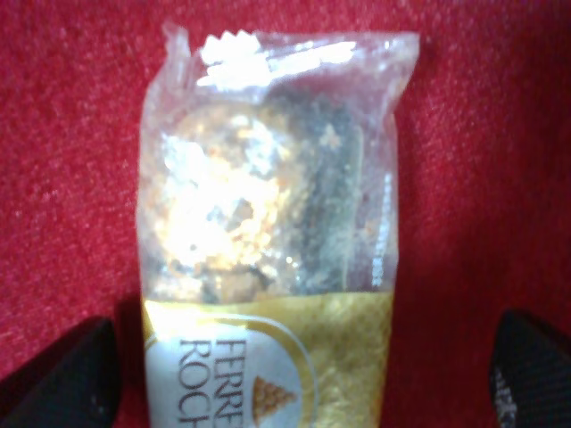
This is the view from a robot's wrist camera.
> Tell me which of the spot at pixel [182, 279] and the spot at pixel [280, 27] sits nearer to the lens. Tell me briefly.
Looks like the spot at pixel [182, 279].
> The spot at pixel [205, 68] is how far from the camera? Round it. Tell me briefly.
4 inches from the camera.
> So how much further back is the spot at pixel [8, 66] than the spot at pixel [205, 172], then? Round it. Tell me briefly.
1 inch farther.
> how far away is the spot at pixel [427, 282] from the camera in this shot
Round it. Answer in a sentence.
It's 5 inches away.
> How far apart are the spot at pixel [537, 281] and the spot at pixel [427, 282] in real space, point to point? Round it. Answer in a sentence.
It comes to 1 inch.
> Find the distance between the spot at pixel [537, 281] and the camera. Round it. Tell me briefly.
Looks like 5 inches.
